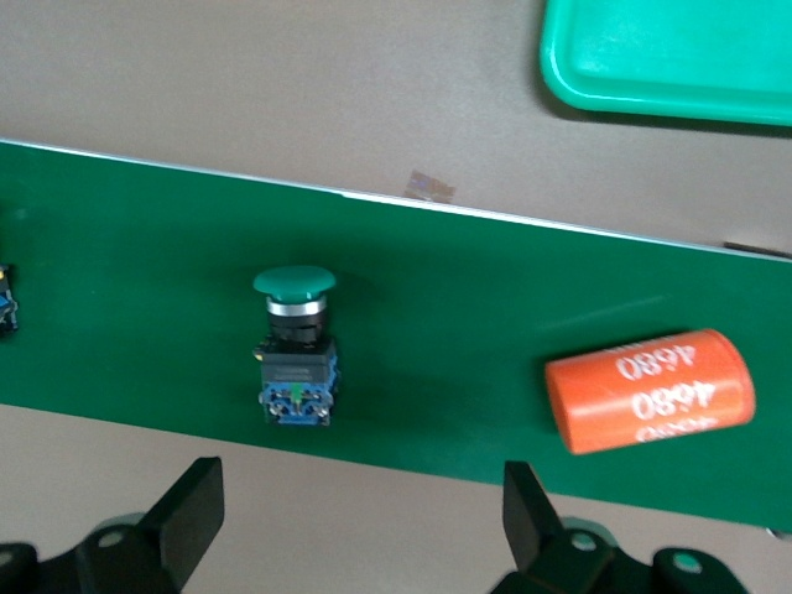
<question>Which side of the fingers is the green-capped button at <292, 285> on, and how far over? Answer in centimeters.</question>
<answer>Left by 4.0 centimeters</answer>
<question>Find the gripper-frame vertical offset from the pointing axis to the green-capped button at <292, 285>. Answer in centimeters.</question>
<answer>Up by 5.8 centimeters</answer>
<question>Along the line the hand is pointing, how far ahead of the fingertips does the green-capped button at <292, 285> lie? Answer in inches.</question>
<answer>2.9 inches</answer>
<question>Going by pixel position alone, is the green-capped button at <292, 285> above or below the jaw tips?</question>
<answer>Above</answer>
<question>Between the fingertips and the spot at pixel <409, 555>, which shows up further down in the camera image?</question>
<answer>The spot at pixel <409, 555></answer>
